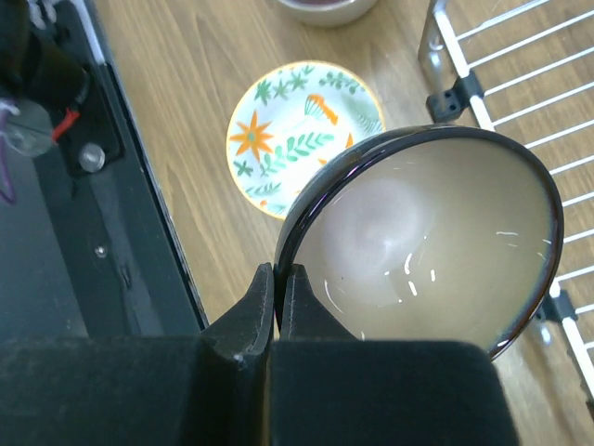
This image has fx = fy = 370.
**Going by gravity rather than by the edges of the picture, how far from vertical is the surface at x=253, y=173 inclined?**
23 deg.

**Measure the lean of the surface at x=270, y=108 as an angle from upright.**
20 deg.

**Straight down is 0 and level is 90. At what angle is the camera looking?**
13 deg.

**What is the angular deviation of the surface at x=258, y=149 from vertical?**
26 deg.

